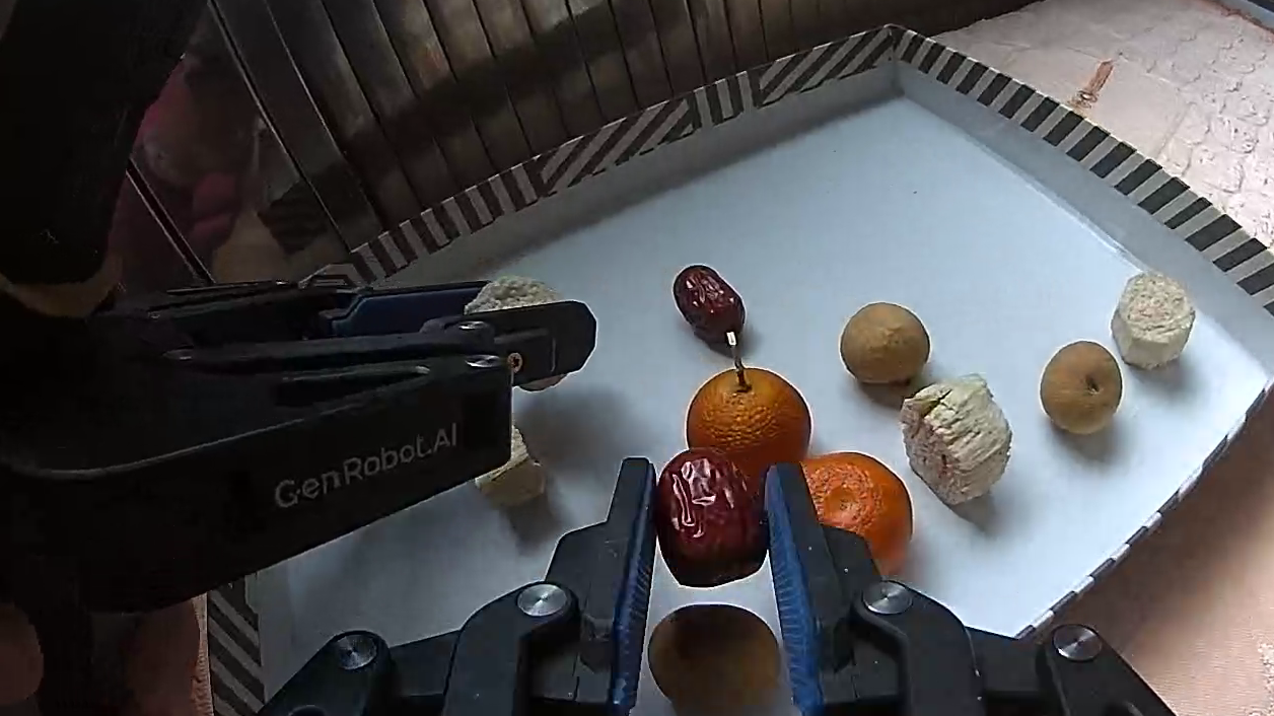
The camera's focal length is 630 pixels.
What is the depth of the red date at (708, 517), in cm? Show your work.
Actual size ~ 2.6 cm
Edges: (697, 448), (719, 586)
Size in the image = sqrt((719 - 697)**2 + (586 - 448)**2) = 140 px
Distance from the camera = focal length * actual size / size in the image = 630 * 2.6 / 140 = 11.7 cm
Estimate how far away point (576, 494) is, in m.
0.17
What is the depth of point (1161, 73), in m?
0.28
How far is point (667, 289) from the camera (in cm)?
22.3
